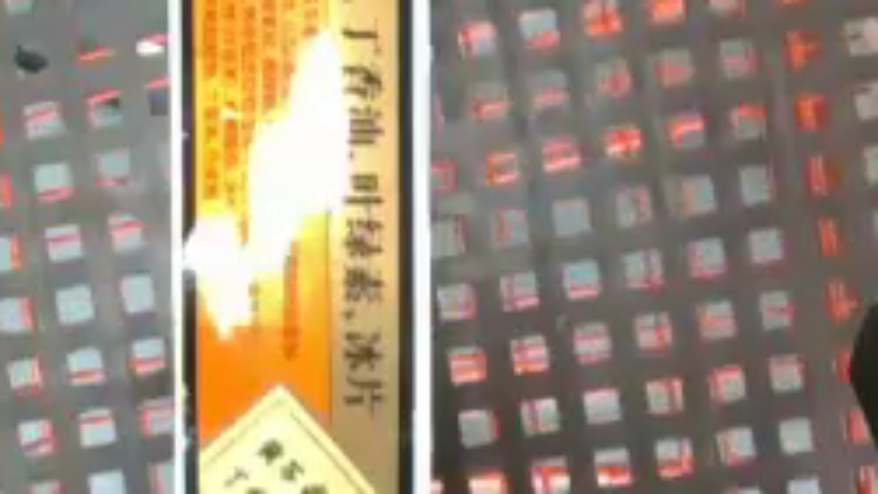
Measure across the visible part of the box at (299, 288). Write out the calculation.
Actual size ~ 3.3 cm
Endpoints: (181, 289), (430, 288)
Size in the image = sqrt((430 - 181)**2 + (289 - 288)**2) = 249 px
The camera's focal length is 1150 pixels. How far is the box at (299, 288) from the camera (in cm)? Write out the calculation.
Depth = focal length * actual size / size in the image = 1150 * 3.3 / 249 = 15.2 cm
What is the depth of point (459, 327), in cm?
20.0
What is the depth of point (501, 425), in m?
0.20
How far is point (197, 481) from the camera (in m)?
0.15
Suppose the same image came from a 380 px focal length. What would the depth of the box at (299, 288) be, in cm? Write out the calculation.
Depth = focal length * actual size / size in the image = 380 * 3.3 / 249 = 5.0 cm
